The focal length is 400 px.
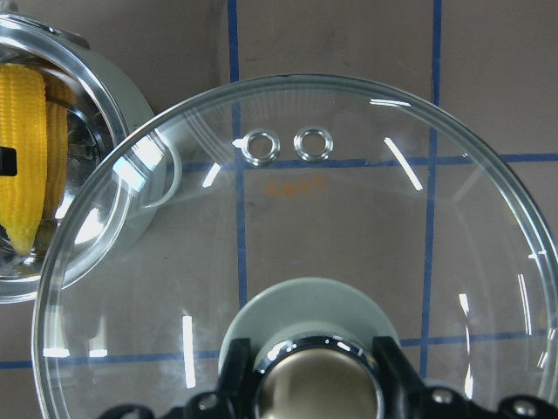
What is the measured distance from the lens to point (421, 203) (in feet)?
1.405

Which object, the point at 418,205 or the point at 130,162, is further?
the point at 418,205

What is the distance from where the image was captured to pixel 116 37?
0.443 m

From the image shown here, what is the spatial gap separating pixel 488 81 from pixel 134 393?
484 millimetres

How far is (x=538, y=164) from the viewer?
1.631ft

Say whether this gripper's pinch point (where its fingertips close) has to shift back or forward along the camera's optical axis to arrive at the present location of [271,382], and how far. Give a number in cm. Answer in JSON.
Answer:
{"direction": "back", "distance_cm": 3.5}

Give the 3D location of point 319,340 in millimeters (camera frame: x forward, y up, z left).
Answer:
(128, -43, -11)

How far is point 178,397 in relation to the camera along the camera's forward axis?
23.2 centimetres

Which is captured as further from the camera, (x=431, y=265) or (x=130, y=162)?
(x=431, y=265)

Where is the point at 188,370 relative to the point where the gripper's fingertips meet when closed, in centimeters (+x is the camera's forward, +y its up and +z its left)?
(8.8, -4.0, 7.0)

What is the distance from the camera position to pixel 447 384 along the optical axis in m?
0.434

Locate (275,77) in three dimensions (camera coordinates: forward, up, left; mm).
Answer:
(176, 57, 4)

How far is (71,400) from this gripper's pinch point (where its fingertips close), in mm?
114

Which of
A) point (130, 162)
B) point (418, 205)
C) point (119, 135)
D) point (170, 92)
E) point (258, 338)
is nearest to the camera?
point (258, 338)

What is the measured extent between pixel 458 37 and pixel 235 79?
262mm

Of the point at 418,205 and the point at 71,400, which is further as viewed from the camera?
the point at 418,205

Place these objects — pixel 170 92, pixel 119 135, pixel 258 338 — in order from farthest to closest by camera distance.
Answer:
1. pixel 170 92
2. pixel 119 135
3. pixel 258 338

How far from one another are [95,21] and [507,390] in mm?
522

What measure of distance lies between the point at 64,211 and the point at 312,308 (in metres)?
0.367

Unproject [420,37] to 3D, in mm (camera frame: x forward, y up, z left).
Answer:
(464, 195, -157)

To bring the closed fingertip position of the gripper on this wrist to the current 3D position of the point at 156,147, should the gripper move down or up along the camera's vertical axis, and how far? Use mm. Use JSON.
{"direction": "up", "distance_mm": 87}

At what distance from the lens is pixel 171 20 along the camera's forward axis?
17.46 inches

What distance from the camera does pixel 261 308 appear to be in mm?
148

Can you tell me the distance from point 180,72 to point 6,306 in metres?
0.350

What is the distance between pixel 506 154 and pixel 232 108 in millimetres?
427

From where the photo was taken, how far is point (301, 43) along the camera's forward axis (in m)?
0.456

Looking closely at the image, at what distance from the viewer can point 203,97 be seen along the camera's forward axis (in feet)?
0.583
